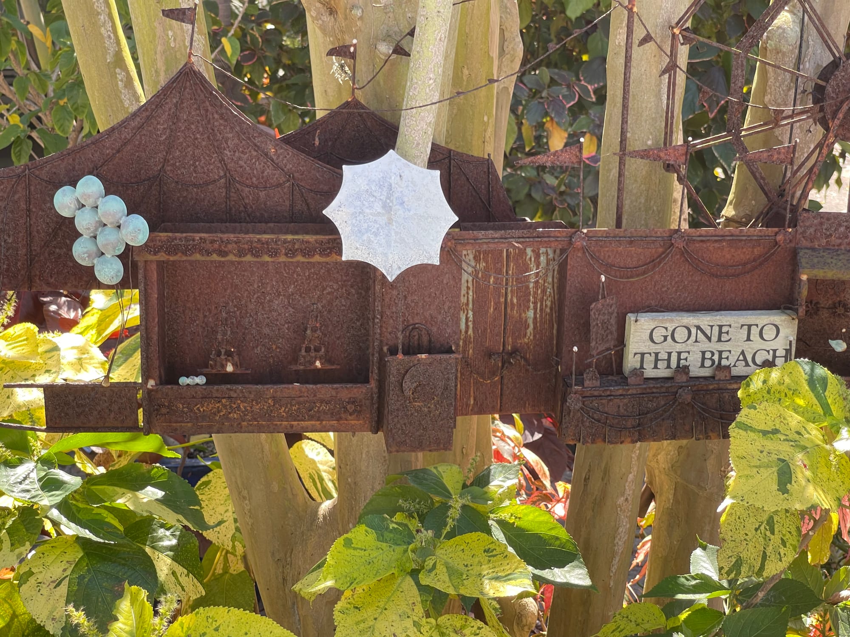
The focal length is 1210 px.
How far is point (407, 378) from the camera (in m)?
1.288
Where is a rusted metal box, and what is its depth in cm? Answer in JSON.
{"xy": [419, 401], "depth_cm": 129.7}
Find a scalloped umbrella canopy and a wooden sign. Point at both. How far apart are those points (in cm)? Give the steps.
Scalloped umbrella canopy: at (391, 215), depth ≈ 124.4 cm
Wooden sign: at (708, 340), depth ≈ 134.3 cm
Gap in the image plane ≈ 37.2 cm
Depth gap = 134.3 - 124.4 = 9.9 cm
Distance = sqrt(gap in the image plane^2 + depth gap^2) = sqrt(37.2^2 + 9.9^2) = 38.5 cm
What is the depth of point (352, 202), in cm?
123.4
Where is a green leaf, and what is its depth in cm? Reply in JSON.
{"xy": [147, 493], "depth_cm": 140.6}
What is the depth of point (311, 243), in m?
1.254
